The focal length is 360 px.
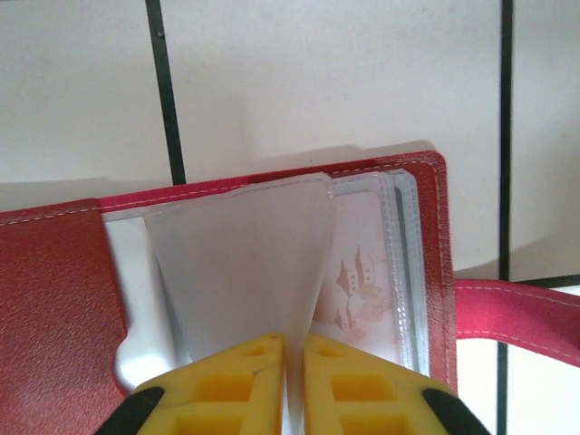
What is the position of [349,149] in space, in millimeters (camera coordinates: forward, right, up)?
(107, 18, 21)

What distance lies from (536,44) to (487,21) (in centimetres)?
1.7

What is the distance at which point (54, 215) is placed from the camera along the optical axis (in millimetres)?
99

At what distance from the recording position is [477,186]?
0.111m

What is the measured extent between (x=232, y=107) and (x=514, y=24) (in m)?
0.085

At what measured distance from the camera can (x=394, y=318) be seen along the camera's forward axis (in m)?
0.106

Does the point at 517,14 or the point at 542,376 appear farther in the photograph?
the point at 542,376

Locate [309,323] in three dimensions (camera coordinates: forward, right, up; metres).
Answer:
(0.099, 0.006, -0.029)

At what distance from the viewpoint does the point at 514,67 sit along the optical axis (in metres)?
0.105

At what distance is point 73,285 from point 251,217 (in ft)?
0.178

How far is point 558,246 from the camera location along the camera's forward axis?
116 mm

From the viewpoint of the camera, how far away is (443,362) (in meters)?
0.116

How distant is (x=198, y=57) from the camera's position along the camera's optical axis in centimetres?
10.0

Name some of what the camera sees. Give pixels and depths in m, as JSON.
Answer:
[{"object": "frosted sleeve", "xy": [240, 263], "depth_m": 0.099}, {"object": "pink-printed credit card", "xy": [362, 285], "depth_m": 0.103}]

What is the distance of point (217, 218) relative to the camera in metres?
0.098

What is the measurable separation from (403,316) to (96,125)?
0.106 m

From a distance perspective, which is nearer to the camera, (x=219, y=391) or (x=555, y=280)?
(x=219, y=391)

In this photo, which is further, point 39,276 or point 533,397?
point 533,397
